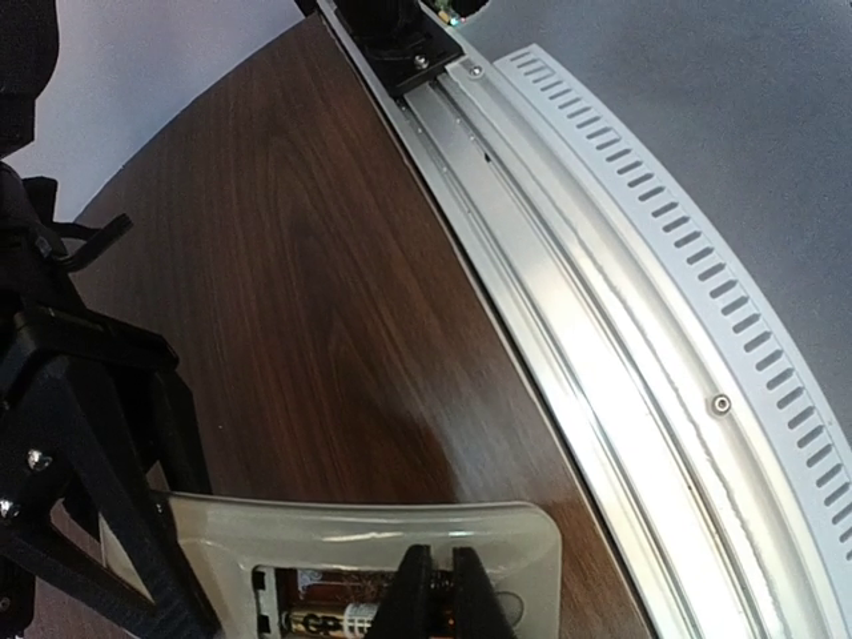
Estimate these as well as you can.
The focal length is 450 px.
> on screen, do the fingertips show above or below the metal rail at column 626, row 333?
The fingertips appear below the metal rail at column 626, row 333 in the photo.
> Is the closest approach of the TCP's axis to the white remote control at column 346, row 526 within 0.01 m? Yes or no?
no
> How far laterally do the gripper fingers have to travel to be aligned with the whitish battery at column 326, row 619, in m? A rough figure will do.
0.03 m left, approximately.
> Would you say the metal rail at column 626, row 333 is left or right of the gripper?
Right, judging by the image.
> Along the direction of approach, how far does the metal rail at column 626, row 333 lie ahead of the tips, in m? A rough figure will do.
About 0.13 m, forward only.
